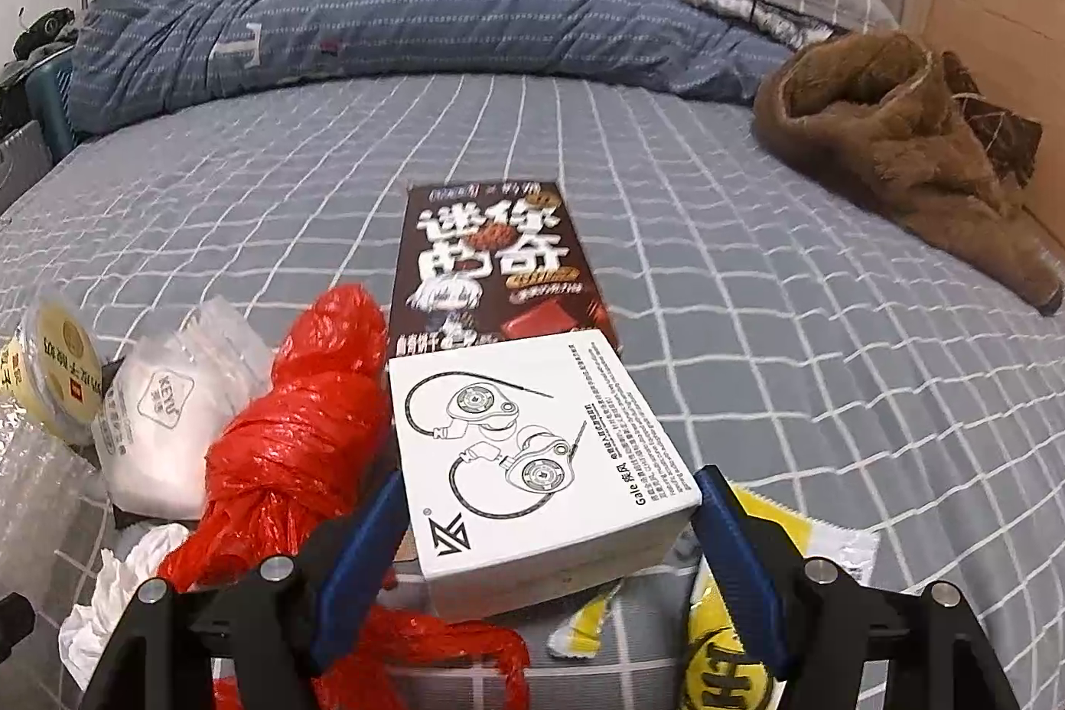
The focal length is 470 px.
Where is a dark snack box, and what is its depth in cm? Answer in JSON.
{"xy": [497, 264], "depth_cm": 20.8}
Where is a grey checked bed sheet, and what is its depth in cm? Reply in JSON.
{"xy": [811, 356], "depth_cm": 25.5}
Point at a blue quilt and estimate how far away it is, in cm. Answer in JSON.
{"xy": [390, 27], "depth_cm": 58.2}
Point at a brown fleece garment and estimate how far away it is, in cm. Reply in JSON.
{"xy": [903, 134], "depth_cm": 37.6}
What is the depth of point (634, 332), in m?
0.254
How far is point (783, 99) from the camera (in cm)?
47.2
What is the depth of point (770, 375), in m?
0.241
